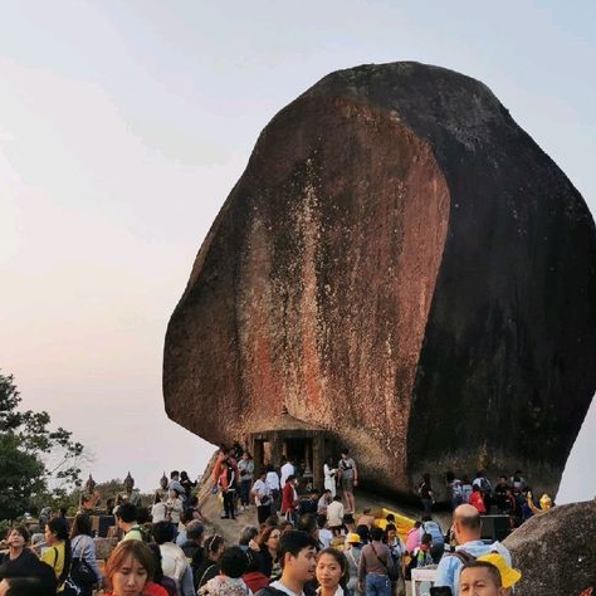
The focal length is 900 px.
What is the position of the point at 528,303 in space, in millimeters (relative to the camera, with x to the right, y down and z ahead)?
(6113, 148, 23558)

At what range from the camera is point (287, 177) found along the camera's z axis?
26.4 metres

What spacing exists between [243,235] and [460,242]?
7.54 m

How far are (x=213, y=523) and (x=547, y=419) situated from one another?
10536mm

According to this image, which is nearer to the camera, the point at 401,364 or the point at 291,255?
the point at 401,364

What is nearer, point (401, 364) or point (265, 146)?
point (401, 364)

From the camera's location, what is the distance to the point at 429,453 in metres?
21.8

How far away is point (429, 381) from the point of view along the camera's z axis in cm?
2167

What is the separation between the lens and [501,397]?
899 inches

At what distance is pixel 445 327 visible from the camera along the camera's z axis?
21763 mm

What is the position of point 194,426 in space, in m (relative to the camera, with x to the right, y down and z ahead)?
(-3.09, 3.84, 26.74)

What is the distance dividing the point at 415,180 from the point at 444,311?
371 cm

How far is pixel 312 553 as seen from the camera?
4.23 m

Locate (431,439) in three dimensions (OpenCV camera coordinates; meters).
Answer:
(3.29, 3.47, 21.82)

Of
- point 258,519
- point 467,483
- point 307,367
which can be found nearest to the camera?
point 258,519

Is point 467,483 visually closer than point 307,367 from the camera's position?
Yes

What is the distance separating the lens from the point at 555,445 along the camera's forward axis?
79.6 ft

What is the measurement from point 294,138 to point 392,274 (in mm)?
5384

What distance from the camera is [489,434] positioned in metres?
22.5

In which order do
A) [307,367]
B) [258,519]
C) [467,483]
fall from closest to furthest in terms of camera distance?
[258,519]
[467,483]
[307,367]

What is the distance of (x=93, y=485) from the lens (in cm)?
2858

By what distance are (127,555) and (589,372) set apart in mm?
23280

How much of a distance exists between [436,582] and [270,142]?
74.3 ft
